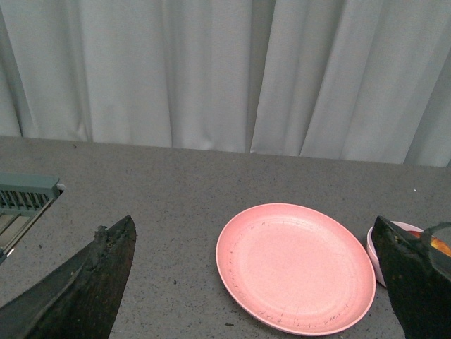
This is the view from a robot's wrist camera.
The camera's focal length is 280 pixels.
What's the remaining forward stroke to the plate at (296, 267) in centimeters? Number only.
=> 21.4
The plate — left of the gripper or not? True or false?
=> False
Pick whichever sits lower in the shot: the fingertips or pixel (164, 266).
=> Pixel (164, 266)
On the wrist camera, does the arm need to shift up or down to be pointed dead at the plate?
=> down
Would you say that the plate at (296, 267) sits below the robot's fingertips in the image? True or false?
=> True
